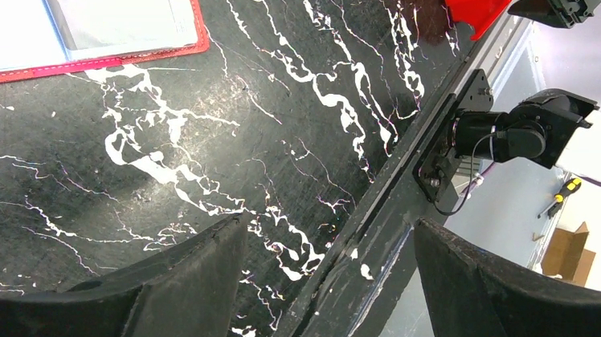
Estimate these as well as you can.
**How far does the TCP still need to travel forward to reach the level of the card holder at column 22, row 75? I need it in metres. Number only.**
0.077

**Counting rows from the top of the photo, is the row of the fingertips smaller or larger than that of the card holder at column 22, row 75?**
larger

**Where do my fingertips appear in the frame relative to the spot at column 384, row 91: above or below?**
below

